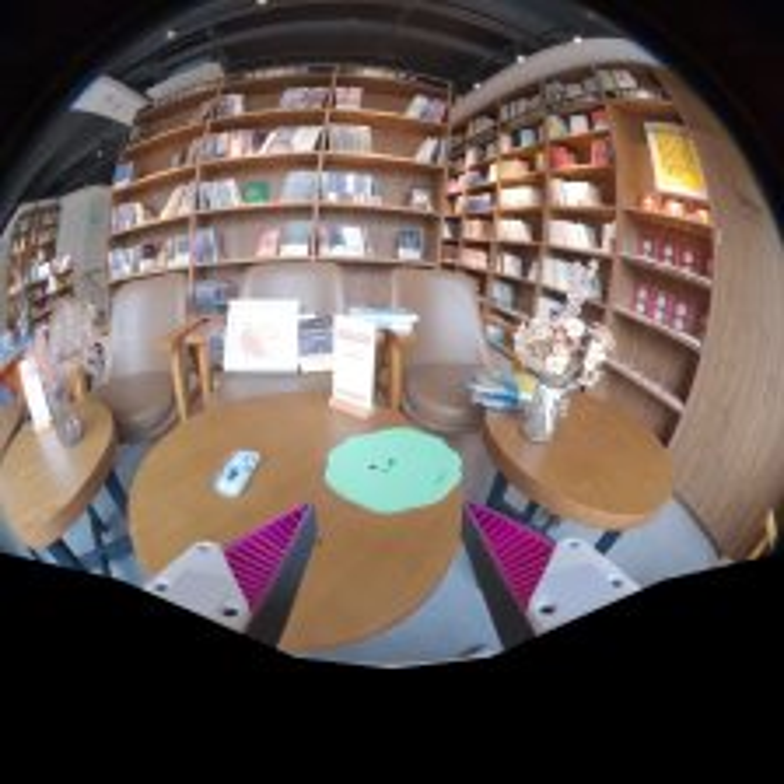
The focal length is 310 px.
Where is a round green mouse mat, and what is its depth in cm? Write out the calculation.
Position in the image: (393, 467)
Endpoints: (327, 470), (460, 470)
Apparent span = 460 - 327 = 133 px
Actual span ~ 24.0 cm
Distance from the camera = focal length * actual span / apparent span = 310 * 24.0 / 133 = 55.9 cm
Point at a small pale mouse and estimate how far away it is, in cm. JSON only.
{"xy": [236, 470], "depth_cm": 45.6}
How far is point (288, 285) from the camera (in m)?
1.172
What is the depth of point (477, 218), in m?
3.419
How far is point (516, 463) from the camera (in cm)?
57.7
